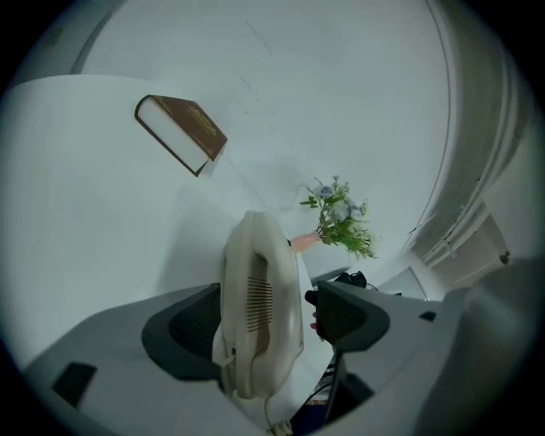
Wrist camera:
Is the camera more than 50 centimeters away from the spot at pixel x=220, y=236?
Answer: No
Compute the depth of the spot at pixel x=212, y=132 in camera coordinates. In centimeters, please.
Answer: 26.0 centimeters
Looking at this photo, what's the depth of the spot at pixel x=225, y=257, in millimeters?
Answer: 185 millimeters
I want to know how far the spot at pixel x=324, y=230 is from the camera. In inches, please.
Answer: 17.7 inches
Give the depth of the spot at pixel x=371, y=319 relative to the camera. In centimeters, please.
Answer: 3.6 centimeters
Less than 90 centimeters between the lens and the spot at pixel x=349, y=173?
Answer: Yes
